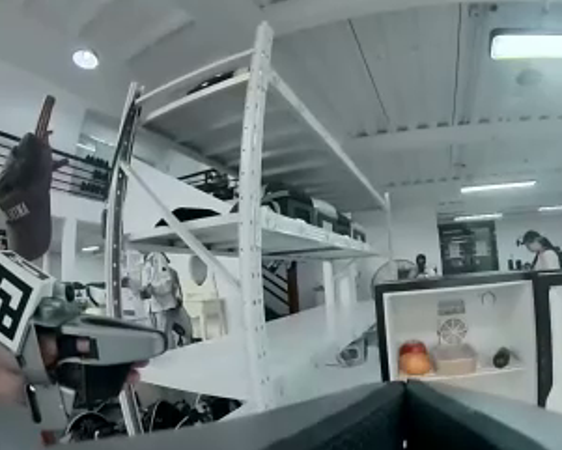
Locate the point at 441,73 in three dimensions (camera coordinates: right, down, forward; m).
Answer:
(1.227, -1.329, 1.962)

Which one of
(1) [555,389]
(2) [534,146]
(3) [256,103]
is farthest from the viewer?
(2) [534,146]

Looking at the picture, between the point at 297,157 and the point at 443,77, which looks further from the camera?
the point at 443,77

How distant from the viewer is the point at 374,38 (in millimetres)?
1777

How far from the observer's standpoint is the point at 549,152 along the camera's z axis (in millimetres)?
2744

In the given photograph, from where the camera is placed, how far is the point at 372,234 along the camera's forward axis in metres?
5.72

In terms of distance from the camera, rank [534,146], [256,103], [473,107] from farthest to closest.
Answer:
1. [534,146]
2. [473,107]
3. [256,103]

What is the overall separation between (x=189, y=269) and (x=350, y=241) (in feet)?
13.02

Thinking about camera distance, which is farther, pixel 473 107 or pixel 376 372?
pixel 473 107

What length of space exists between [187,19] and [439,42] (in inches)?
67.64

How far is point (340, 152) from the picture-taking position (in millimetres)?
1339

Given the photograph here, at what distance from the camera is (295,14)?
1548 millimetres

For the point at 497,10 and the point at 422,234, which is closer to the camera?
the point at 497,10

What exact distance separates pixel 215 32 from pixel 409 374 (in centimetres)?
221.5

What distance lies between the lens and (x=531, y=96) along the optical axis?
1.88 meters

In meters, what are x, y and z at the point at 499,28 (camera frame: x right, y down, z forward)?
(1.081, -1.168, 1.083)

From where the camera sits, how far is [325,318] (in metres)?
1.70

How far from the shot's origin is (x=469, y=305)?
0.70 meters

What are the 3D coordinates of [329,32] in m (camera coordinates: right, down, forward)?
(0.235, -1.344, 1.806)

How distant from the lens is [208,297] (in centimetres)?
460.1

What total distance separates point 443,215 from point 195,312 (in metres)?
4.82

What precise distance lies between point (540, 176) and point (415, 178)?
7.532 feet

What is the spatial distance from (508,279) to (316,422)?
67.8 cm
